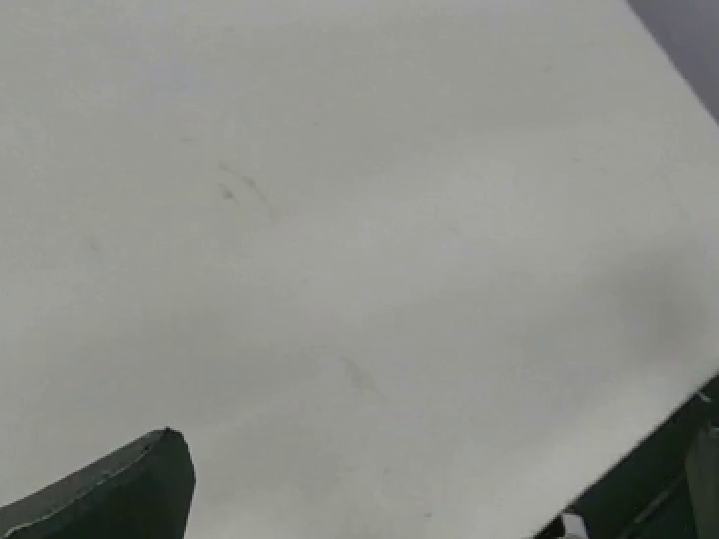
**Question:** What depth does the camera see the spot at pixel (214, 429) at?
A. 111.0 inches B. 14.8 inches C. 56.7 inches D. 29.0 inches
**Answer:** B. 14.8 inches

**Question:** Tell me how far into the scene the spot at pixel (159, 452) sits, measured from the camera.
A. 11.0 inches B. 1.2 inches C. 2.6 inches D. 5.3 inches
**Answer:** D. 5.3 inches

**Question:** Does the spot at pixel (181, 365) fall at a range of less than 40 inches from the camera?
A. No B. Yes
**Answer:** B. Yes

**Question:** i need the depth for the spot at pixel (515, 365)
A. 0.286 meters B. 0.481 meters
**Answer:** B. 0.481 meters

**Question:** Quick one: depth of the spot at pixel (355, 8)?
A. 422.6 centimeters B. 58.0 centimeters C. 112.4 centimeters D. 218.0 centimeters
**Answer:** B. 58.0 centimeters

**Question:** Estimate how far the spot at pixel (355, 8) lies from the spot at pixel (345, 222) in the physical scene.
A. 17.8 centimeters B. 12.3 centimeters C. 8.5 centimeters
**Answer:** A. 17.8 centimeters

